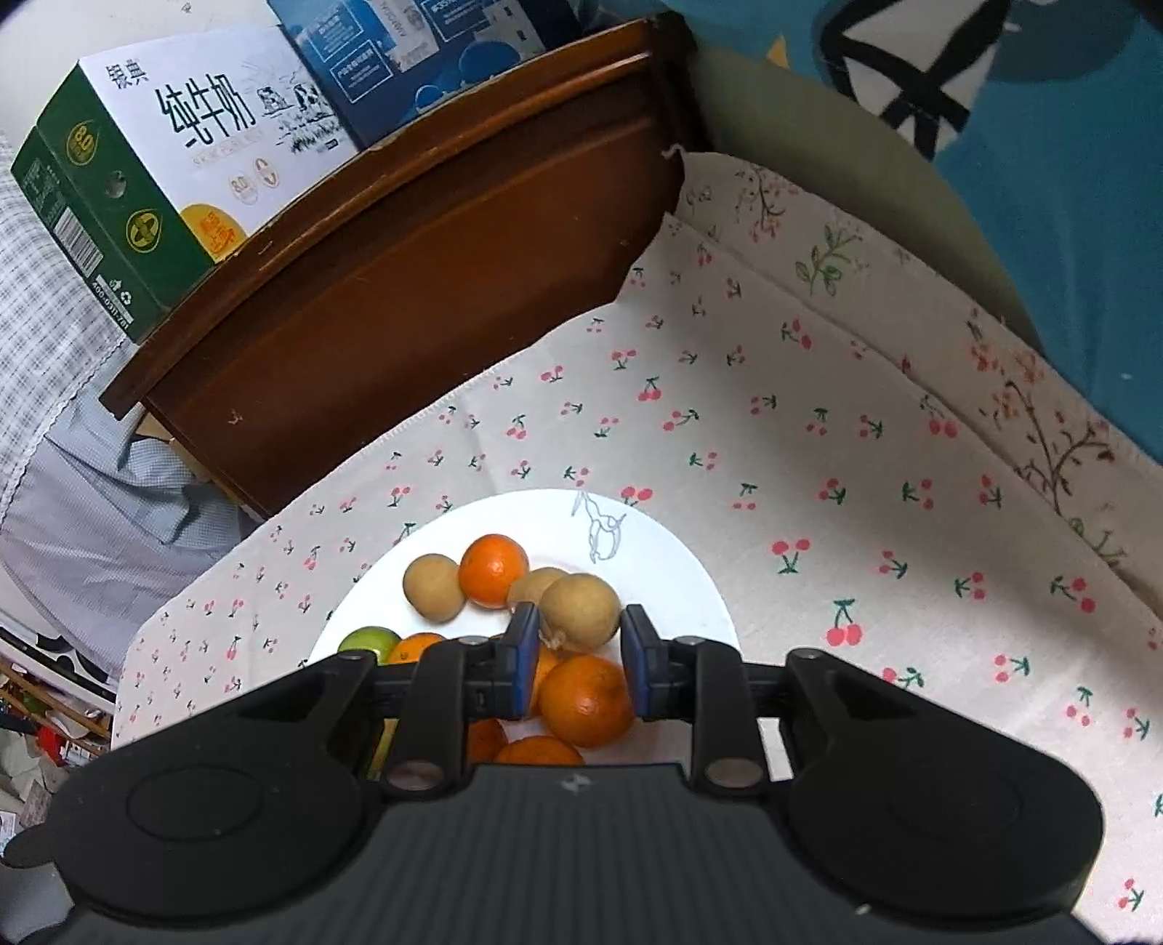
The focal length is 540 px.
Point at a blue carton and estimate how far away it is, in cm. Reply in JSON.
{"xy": [385, 60], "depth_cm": 37.5}
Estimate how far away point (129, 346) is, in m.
0.53
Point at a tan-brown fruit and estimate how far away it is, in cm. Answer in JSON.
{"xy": [434, 592], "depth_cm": 21.7}
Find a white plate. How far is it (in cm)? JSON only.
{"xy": [567, 529], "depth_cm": 22.5}
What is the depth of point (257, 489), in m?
0.42
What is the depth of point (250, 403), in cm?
35.5
